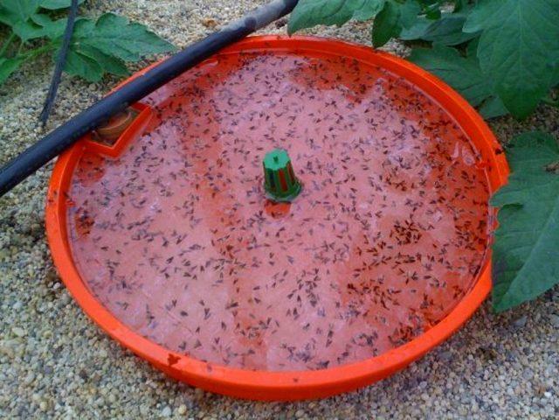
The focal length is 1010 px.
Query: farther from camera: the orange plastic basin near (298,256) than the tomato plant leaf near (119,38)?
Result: no
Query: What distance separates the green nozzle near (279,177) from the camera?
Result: around 35.4 in
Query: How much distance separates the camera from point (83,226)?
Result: around 36.8 in
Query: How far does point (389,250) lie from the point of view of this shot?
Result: around 35.4 in
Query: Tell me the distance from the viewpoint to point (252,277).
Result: around 35.0 in
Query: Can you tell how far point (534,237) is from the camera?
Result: around 33.9 in
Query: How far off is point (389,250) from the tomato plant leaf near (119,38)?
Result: around 15.8 in
